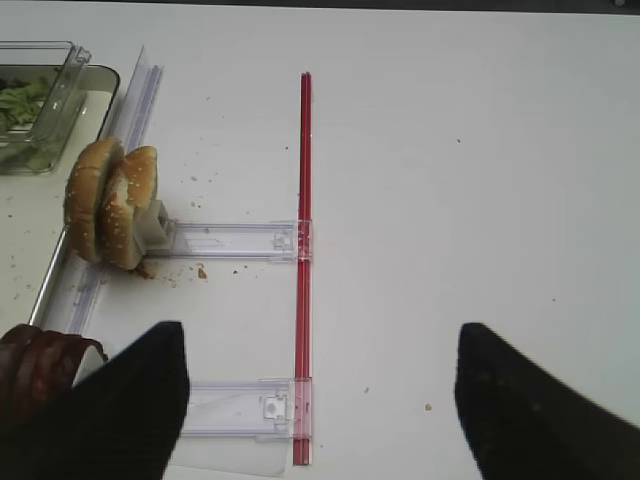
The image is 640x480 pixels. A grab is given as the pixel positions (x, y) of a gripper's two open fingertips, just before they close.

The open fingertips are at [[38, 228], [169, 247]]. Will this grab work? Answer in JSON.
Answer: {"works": false, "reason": "slips"}

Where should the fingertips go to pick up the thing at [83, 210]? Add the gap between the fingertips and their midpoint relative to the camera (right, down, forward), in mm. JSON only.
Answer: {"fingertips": [[63, 192], [179, 191]], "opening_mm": 79, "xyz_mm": [-141, -23, 345]}

